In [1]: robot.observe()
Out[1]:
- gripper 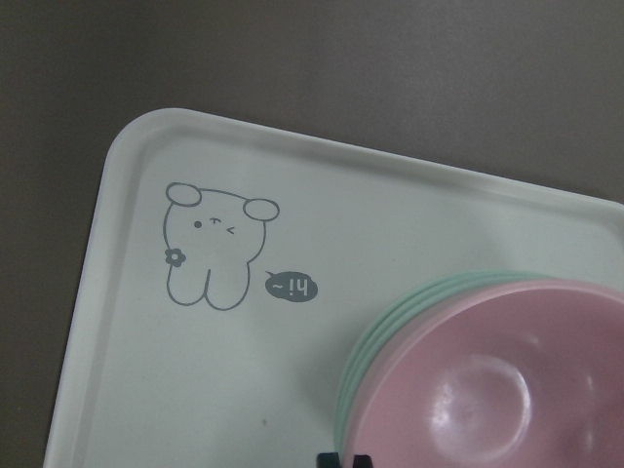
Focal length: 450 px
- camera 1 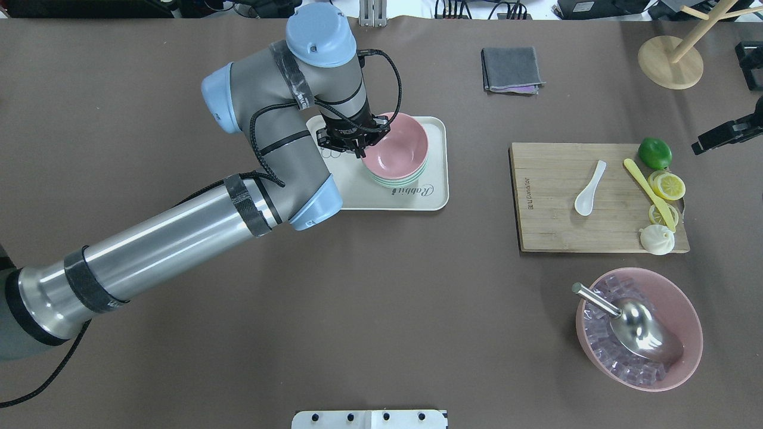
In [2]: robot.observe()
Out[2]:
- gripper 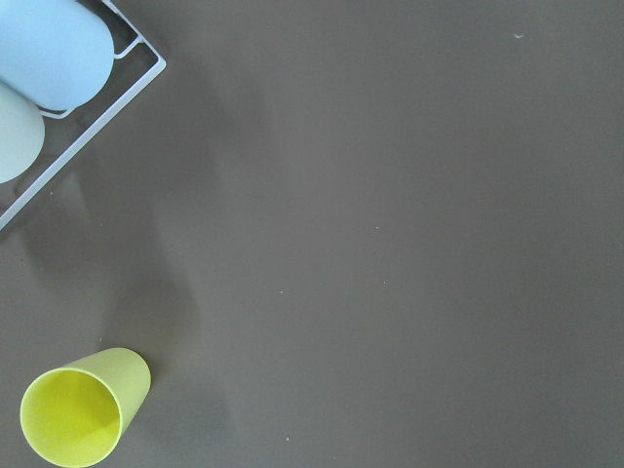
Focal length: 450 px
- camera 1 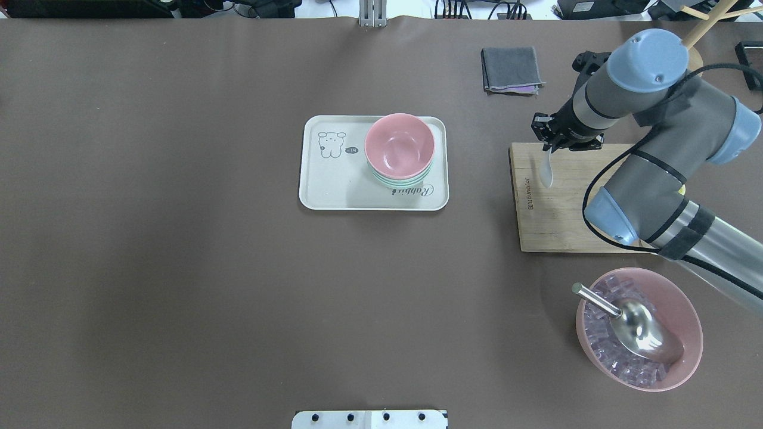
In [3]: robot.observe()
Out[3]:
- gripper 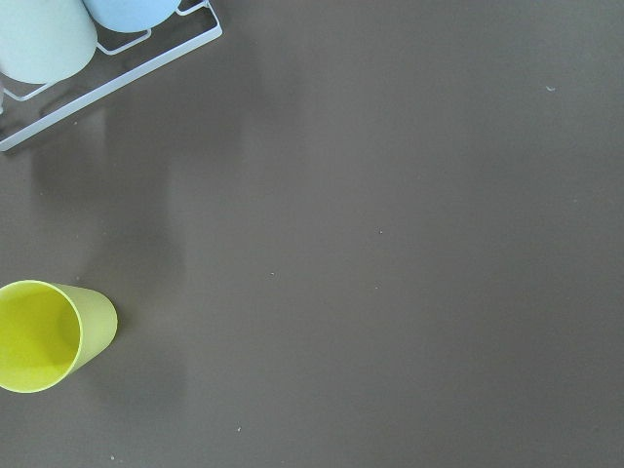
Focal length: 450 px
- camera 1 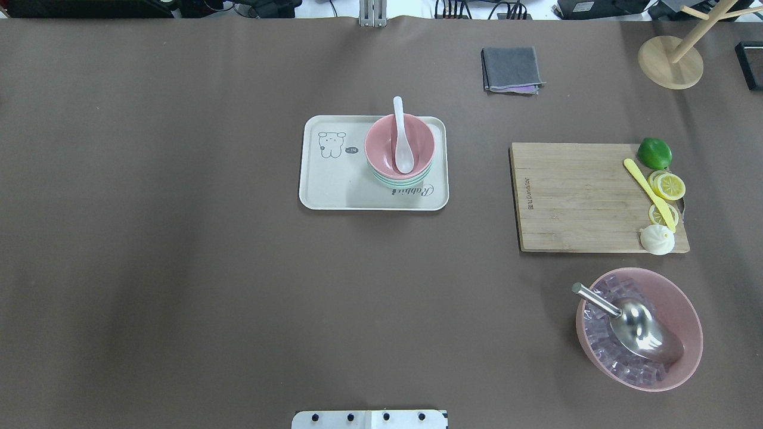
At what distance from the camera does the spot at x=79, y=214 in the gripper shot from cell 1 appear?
It's about 0.231 m away.
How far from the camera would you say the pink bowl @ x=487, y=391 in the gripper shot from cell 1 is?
That's 0.214 m.
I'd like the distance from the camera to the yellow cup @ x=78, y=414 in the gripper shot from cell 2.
It's 0.364 m away.
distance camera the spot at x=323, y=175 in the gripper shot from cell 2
The depth is 0.385 m.
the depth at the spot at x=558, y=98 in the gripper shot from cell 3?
Estimated at 0.400 m.
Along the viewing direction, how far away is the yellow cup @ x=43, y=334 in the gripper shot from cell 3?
Somewhere near 0.354 m.
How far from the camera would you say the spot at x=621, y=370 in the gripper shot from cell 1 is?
That's 0.191 m.
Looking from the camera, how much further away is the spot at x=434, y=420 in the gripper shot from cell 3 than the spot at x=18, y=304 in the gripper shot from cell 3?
Around 0.052 m deeper.
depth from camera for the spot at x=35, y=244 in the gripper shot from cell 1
I'd estimate 0.228 m.
